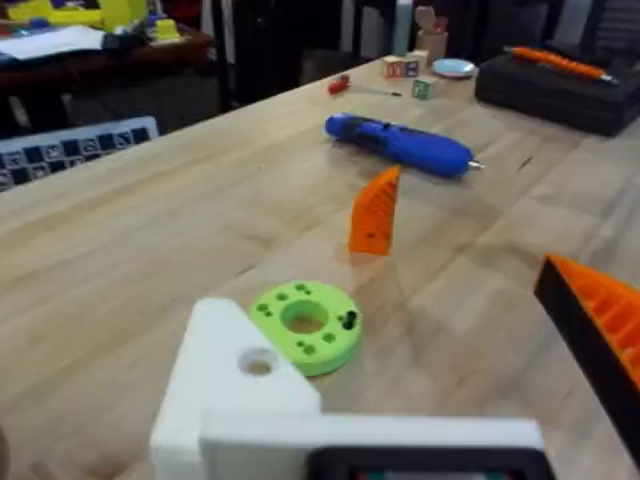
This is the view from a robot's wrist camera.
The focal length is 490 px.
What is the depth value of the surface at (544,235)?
0.515 meters.
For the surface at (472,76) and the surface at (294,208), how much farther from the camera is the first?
0.394 meters.
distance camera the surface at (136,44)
1.412 meters.
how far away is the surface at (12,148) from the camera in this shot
1.386 meters.
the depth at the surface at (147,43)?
1.458 meters.
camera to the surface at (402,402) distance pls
0.341 meters.
